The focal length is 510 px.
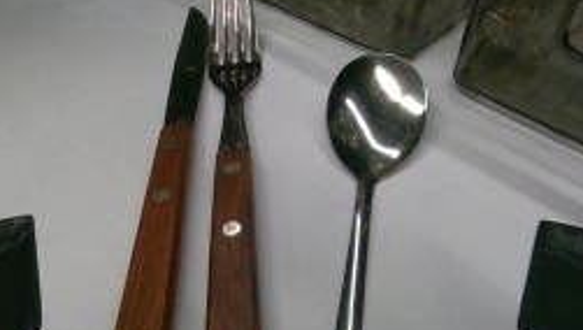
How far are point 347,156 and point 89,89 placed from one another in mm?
124

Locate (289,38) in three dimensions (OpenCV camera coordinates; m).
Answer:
(-0.002, -0.060, 0.246)

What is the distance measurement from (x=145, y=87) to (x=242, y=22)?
0.062 meters

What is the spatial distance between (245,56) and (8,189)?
115 millimetres

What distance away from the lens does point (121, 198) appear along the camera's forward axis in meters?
0.178

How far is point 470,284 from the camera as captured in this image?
0.495 feet

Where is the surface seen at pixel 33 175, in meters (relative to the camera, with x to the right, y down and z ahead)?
(-0.101, 0.004, 0.187)

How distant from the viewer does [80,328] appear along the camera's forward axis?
14.2 centimetres

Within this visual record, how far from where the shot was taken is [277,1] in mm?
259

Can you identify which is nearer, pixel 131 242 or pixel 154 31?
pixel 131 242

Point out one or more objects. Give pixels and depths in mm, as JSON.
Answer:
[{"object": "wooden-handled fork", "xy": [233, 254], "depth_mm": 149}, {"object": "metal spoon", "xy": [372, 119], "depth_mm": 186}, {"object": "wooden-handled knife", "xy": [159, 231], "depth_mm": 154}]

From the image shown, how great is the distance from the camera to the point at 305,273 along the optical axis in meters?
0.155

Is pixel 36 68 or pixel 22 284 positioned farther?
pixel 36 68

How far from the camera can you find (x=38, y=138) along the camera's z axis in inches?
7.98

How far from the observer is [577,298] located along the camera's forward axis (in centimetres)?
8.0

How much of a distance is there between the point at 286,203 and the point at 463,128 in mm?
74

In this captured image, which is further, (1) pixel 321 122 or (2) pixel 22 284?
(1) pixel 321 122

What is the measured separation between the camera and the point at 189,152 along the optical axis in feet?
0.601
